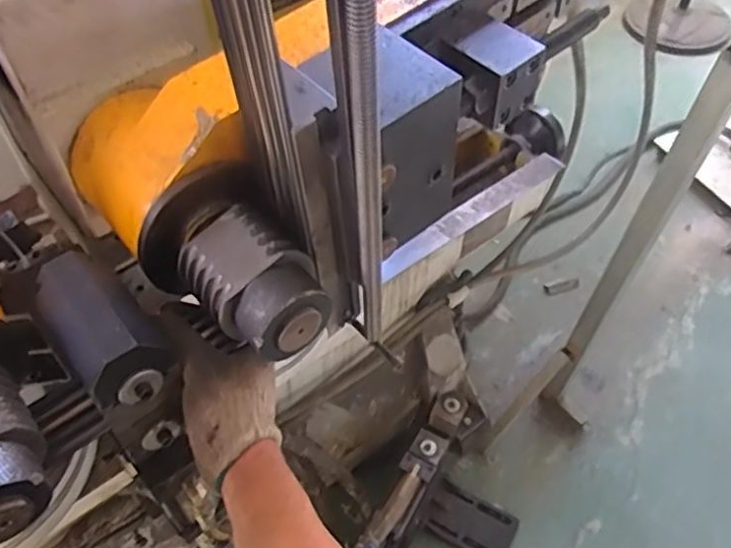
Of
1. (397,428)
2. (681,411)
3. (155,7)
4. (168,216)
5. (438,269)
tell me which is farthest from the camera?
(681,411)

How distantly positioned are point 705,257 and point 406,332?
1158 millimetres

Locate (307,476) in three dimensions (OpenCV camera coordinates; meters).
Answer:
(-0.122, 0.424, 1.347)

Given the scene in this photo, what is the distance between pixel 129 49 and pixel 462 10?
286 mm

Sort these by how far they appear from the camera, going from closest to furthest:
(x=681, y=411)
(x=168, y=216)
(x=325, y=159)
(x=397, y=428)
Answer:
(x=325, y=159)
(x=168, y=216)
(x=397, y=428)
(x=681, y=411)

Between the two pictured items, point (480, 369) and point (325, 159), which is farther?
point (480, 369)

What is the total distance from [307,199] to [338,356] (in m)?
0.909

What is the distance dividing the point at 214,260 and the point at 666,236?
76.28 inches

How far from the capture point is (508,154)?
1.481 meters

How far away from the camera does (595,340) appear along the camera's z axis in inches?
71.98

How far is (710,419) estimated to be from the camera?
1.724m

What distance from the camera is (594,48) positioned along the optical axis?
8.657ft

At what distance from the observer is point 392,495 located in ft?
4.315

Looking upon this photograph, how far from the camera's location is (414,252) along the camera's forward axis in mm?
1269

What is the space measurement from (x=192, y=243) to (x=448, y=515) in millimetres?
1219

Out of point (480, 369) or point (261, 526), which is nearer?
point (261, 526)

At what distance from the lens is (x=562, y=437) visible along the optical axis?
5.442 ft

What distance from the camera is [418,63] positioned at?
18.63 inches

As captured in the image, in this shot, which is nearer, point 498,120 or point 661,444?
point 498,120

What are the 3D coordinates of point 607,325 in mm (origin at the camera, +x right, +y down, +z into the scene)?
(660, 143, 1857)

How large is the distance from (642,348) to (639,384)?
0.112 m

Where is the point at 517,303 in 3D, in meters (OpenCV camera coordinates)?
(0.431, 0.087, 1.915)

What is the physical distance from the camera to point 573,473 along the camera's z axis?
160.7 centimetres
